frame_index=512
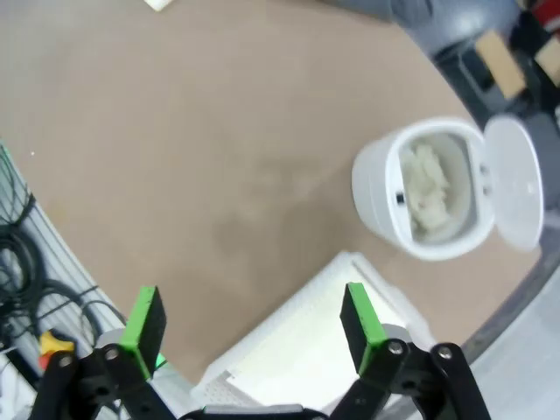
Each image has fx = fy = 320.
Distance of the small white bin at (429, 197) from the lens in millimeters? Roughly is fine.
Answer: Its depth is about 369 mm.
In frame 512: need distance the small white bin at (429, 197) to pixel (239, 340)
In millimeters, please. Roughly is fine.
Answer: Just about 326 mm.
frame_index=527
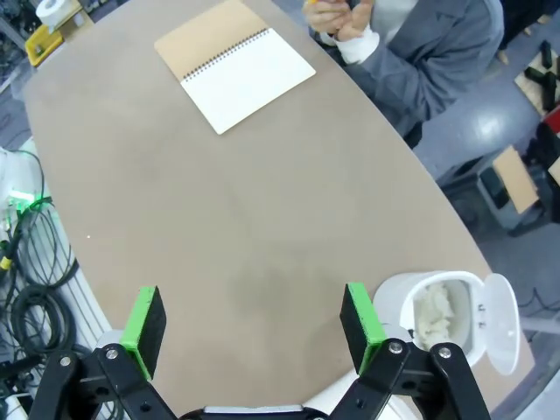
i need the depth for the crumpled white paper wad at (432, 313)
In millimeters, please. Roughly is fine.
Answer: It's about 421 mm away.
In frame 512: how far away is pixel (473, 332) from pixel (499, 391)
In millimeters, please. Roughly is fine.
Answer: Close to 1136 mm.
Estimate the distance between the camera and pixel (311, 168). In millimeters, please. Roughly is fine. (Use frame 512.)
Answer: Its depth is about 409 mm.
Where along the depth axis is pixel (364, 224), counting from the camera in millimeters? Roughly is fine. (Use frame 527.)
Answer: I'd estimate 488 mm.
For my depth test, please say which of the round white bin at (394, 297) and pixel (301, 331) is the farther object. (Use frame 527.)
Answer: Pixel (301, 331), I'd say.
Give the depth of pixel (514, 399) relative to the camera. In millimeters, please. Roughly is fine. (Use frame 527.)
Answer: Somewhere near 1195 mm.
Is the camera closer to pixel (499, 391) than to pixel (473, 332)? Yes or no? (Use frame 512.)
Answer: no
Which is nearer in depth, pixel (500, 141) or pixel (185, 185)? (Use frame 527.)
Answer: Going with pixel (185, 185).
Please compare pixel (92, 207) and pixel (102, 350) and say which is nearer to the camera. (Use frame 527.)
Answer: Pixel (102, 350) is in front.
